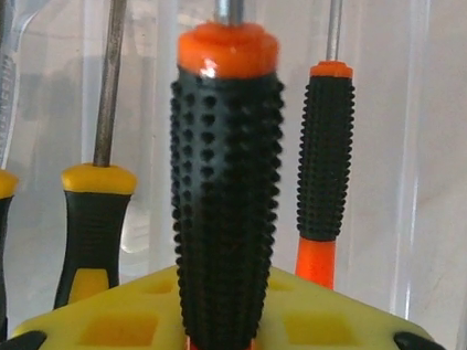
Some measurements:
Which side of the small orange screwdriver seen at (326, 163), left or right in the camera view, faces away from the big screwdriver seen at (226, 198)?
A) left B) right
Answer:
B) right
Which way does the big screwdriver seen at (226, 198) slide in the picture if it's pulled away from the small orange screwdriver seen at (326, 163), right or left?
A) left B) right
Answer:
A) left
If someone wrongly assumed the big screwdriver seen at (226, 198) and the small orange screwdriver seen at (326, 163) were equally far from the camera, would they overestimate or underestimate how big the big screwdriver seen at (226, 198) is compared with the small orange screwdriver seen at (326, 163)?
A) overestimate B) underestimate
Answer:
A) overestimate
